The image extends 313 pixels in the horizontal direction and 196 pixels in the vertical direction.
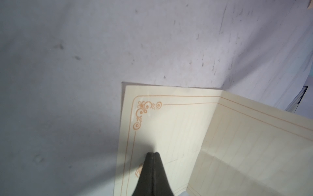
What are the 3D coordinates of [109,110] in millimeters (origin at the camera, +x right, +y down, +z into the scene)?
(-26, 8, 65)

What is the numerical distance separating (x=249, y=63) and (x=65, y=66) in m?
0.175

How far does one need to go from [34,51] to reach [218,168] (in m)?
0.178

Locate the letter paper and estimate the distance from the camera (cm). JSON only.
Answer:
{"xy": [170, 119], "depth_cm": 9.3}

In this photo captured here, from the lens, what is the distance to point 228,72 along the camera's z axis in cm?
11.5

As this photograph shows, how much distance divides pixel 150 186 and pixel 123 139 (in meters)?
0.030

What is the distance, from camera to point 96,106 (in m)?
0.060

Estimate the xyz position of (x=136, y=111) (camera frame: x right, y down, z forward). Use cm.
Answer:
(-1.2, 0.9, 7.3)

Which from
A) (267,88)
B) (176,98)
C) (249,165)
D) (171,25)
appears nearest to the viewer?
(171,25)

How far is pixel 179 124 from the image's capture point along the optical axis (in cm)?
10.2

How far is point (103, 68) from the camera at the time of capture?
5.6 cm

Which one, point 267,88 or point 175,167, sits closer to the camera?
point 175,167

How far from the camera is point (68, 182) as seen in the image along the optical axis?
0.218ft

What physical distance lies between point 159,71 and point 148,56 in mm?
12

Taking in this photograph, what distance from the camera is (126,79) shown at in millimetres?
63

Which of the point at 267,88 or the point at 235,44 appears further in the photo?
the point at 267,88

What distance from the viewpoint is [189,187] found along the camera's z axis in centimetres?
15.6

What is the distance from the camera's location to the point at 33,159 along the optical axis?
5.3 centimetres
